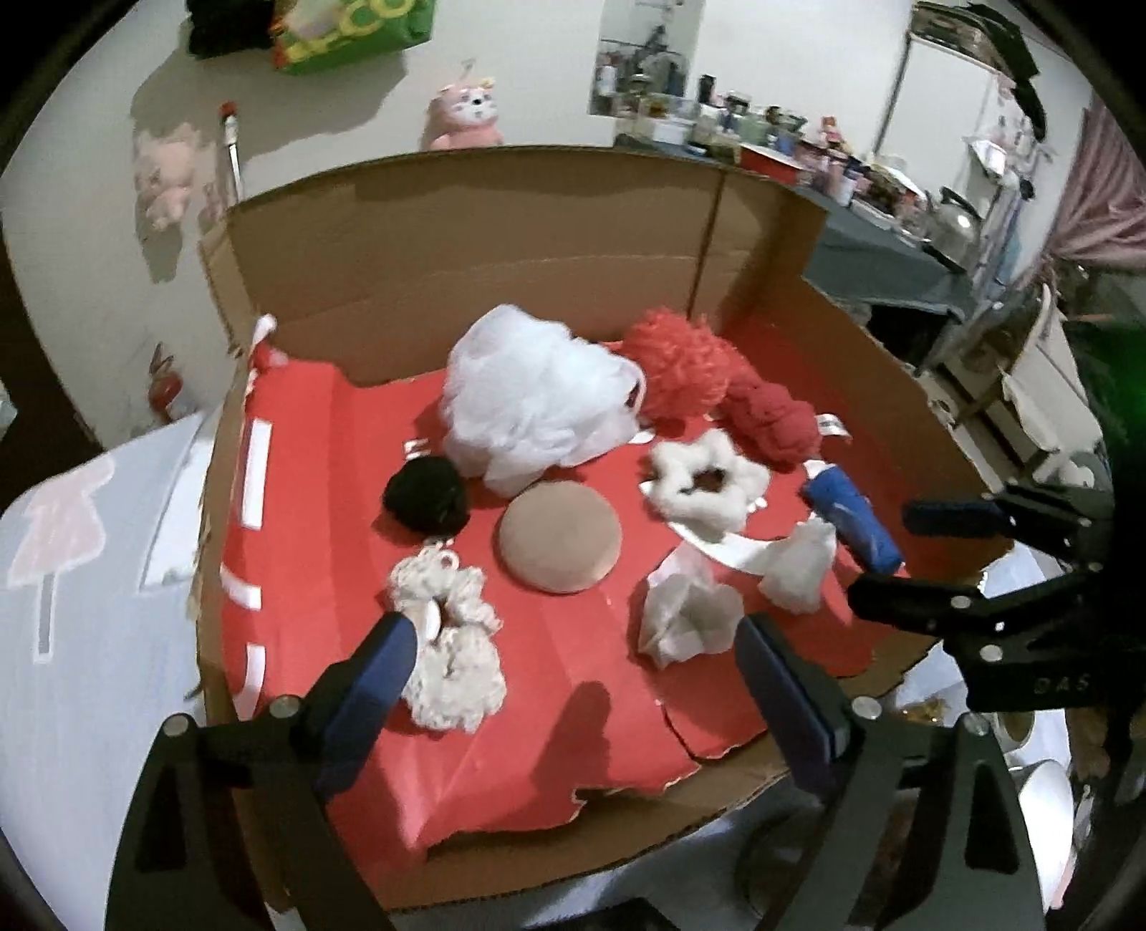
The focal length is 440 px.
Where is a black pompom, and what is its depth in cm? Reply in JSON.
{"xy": [423, 495], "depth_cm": 17.4}
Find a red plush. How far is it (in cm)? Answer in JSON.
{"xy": [682, 360], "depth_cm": 21.7}
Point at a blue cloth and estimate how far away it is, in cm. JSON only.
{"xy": [829, 493], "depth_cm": 22.3}
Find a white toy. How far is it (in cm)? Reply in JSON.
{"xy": [725, 508], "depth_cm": 20.1}
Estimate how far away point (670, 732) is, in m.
0.151
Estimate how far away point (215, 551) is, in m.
0.114
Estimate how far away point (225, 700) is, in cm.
9.0
